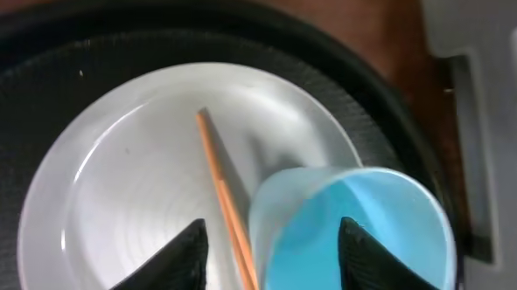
the plate at (127, 176) lateral side: left
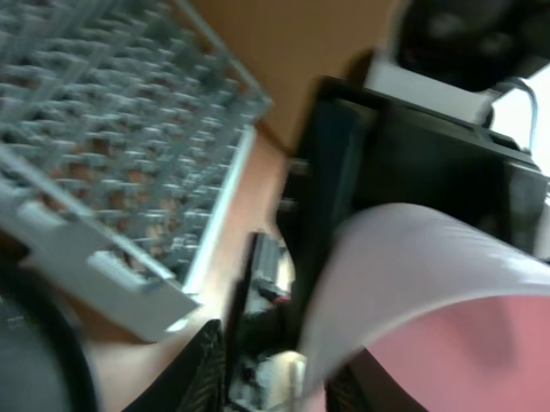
the rack at (83, 150) lateral side: left
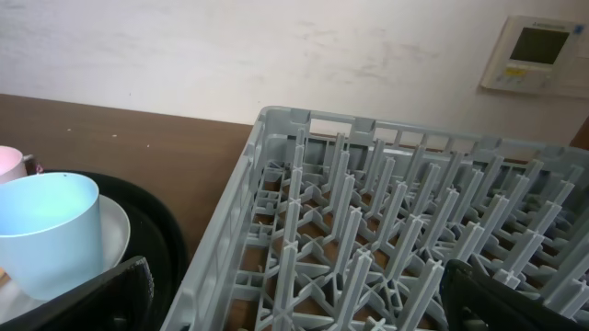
the blue cup at (46, 231) lateral side: left
